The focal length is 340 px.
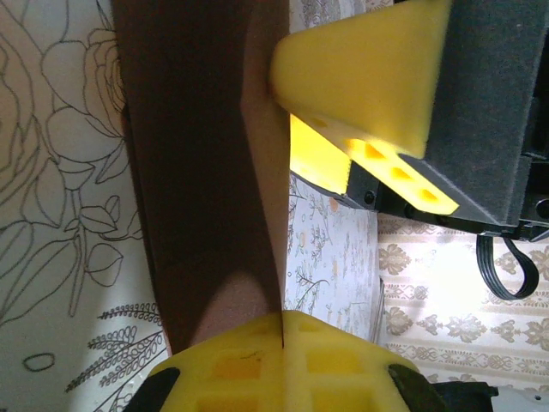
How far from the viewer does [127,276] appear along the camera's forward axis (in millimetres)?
78

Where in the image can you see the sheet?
[198, 172]

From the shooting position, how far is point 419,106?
6.8cm

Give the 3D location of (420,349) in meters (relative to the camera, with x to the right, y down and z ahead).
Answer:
(0.306, 0.306, 0.708)

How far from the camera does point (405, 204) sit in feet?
0.459

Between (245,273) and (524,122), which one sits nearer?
(524,122)

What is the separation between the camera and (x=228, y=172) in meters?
0.089

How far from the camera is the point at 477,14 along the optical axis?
68 mm

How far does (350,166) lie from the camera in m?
0.142

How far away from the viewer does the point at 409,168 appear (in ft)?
0.253

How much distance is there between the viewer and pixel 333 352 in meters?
0.071

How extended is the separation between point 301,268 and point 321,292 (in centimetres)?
5.1

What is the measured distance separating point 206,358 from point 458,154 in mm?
69

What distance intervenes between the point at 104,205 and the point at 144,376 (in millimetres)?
43

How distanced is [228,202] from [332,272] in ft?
0.647

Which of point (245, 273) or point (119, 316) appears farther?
point (245, 273)

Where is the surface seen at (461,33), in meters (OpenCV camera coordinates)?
(0.038, -0.035, 0.068)

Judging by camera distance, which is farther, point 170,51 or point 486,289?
point 486,289
